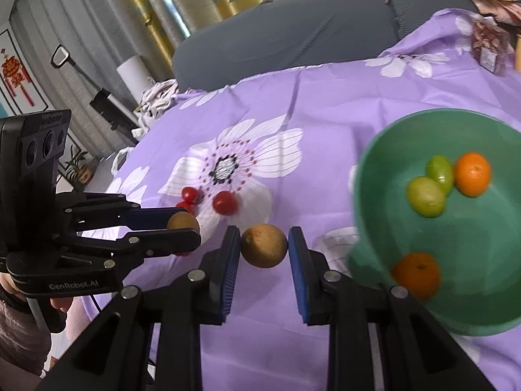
[INFO] the dark red tomato at column 225, row 203 est. width: 33 mm
[INFO] the purple floral cloth at column 282, row 139 distance from the dark red tomato at column 225, row 203: 116 mm
